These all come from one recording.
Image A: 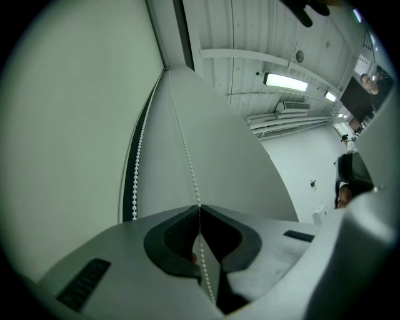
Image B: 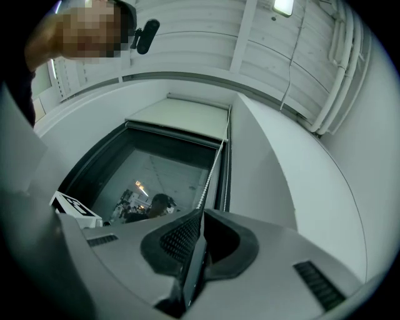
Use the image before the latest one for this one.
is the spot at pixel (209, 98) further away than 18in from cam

No

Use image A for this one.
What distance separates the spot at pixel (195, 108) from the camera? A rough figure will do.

9in

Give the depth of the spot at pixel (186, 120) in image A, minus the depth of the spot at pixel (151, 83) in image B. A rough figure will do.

-18in

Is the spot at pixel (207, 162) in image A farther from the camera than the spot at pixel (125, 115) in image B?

No

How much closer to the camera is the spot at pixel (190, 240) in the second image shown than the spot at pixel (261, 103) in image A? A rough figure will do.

56in

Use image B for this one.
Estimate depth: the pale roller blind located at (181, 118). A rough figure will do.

24in

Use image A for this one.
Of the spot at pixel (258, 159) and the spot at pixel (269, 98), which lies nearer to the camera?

The spot at pixel (258, 159)

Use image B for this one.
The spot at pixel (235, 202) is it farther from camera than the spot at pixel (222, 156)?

No

